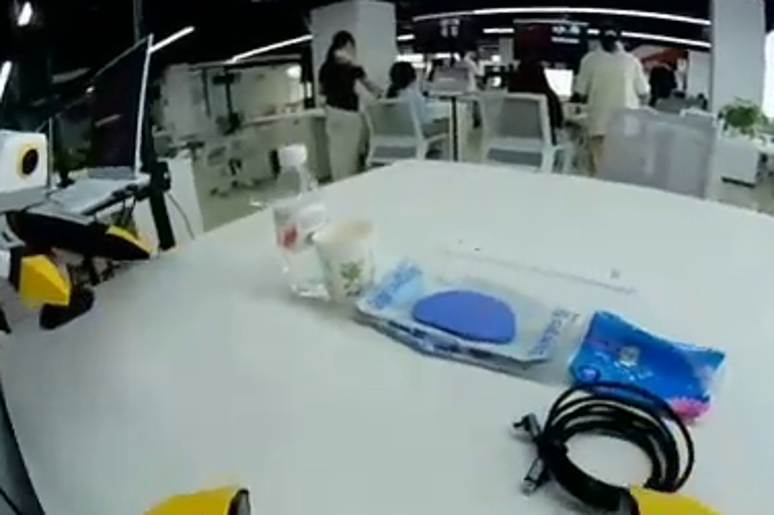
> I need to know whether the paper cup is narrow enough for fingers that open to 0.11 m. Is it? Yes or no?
yes
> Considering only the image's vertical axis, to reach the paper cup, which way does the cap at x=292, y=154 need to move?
down
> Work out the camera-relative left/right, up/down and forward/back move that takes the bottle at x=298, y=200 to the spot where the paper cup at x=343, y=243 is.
right 0.055 m, down 0.051 m, back 0.015 m
